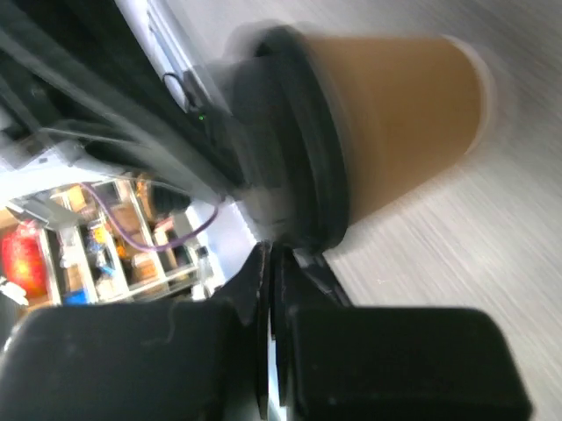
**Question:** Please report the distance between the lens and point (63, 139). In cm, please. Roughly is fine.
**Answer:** Approximately 15 centimeters.

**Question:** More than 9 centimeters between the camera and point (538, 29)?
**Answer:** Yes.

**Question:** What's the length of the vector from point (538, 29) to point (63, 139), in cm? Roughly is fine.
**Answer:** Approximately 19 centimeters.

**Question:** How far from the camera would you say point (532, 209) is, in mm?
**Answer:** Approximately 147 millimeters.

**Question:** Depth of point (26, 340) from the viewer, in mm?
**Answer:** Approximately 33 millimeters.

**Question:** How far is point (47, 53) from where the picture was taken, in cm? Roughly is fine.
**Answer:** Approximately 11 centimeters.

